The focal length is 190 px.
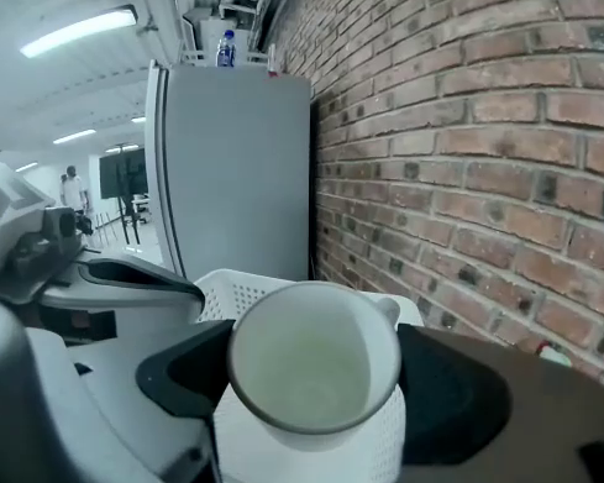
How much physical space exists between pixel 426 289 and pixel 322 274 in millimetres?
525

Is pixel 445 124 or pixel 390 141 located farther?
pixel 390 141

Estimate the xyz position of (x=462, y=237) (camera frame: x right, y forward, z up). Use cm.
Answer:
(28.8, 26.9, 0.5)

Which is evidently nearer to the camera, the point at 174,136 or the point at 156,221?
the point at 174,136

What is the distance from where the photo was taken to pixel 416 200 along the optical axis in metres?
0.352

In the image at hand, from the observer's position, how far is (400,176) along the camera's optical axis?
0.379m

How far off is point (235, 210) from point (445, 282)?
24.95 inches

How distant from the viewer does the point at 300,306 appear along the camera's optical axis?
0.272 ft

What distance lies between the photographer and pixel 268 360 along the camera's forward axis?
0.071m

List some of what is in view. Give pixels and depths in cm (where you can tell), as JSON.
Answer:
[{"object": "tall grey cabinet", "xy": [235, 174], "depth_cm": 58.6}, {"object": "bottle", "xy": [227, 48]}]

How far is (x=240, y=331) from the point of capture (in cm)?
7.5

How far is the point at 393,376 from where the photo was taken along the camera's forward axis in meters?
0.062

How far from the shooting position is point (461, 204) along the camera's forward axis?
262 mm

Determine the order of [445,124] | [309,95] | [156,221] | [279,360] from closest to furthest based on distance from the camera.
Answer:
[279,360] < [445,124] < [156,221] < [309,95]

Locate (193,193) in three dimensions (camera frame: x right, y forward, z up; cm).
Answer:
(-35.2, 55.2, 15.3)

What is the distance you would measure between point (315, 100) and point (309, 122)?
173mm

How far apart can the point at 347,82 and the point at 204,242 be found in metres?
0.716

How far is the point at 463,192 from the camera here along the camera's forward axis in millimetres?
253
